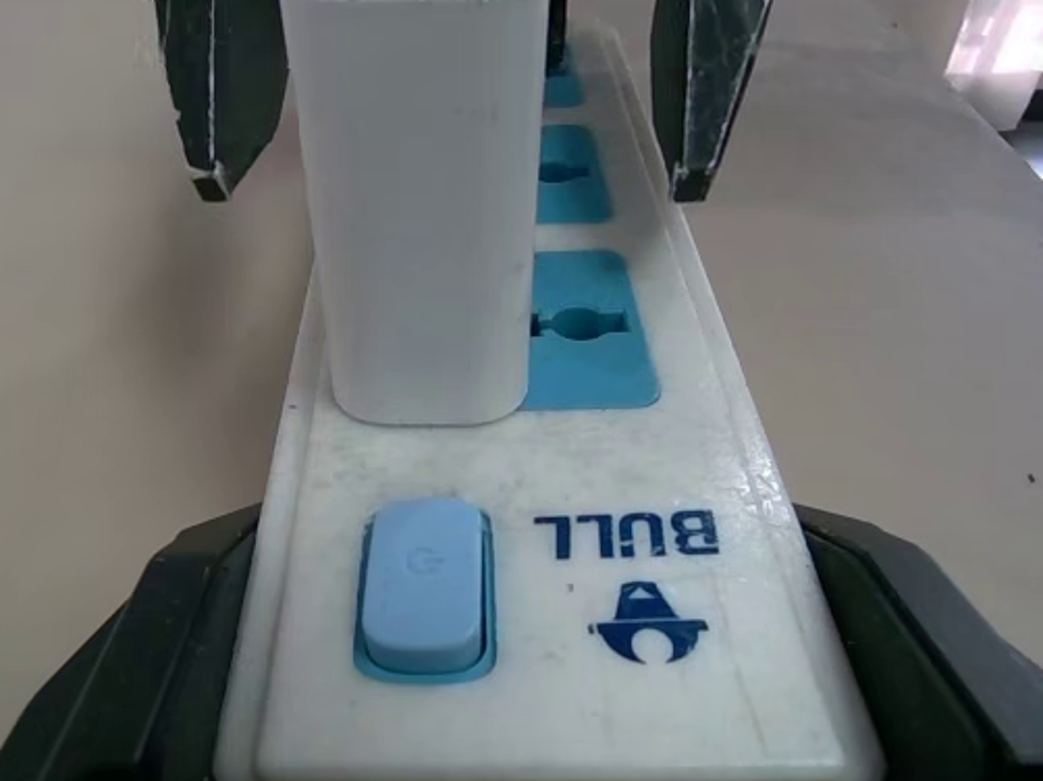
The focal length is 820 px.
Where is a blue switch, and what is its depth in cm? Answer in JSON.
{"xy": [424, 588], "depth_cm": 7.5}
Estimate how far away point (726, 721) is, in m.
0.069
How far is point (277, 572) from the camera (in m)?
0.079
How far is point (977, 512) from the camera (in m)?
0.120
